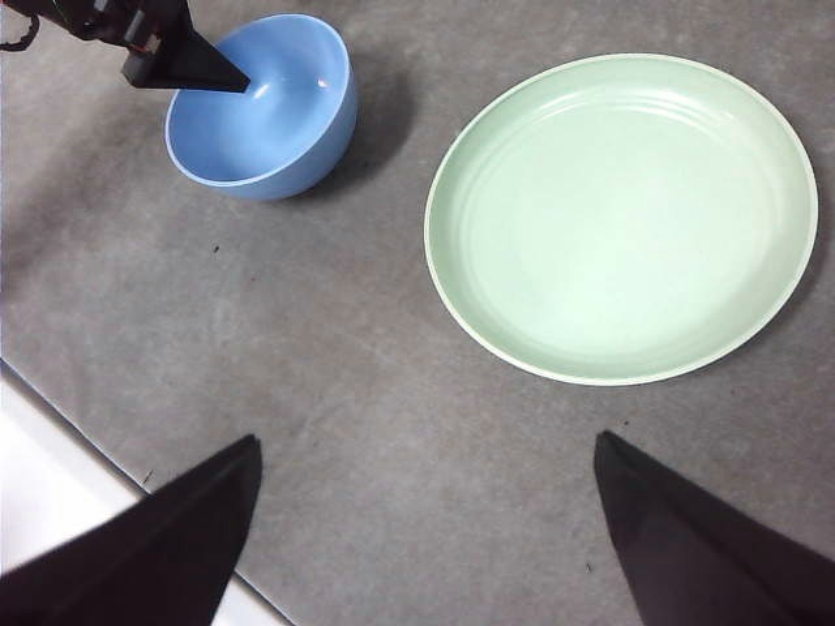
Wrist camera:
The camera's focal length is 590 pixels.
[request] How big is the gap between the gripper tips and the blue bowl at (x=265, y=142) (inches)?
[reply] 14.5 in
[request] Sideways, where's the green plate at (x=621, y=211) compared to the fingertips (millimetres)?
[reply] right by 110 mm
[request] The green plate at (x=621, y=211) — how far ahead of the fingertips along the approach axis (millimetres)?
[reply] 230 mm
